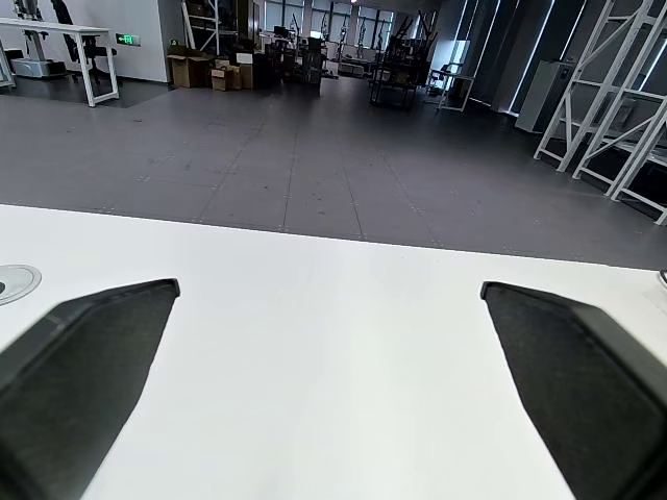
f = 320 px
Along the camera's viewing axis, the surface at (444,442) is 215 millimetres out.
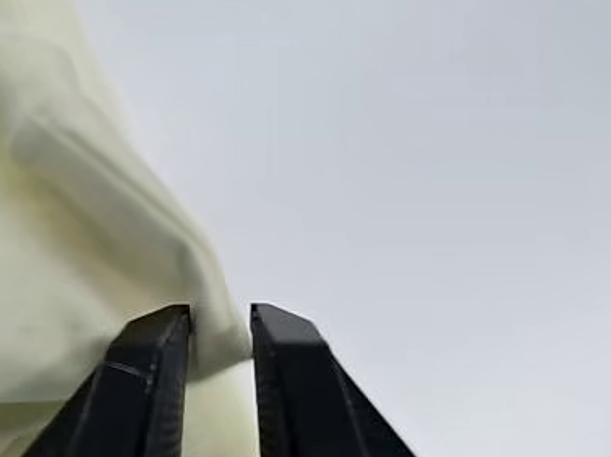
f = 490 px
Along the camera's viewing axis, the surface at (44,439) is 56 millimetres out.
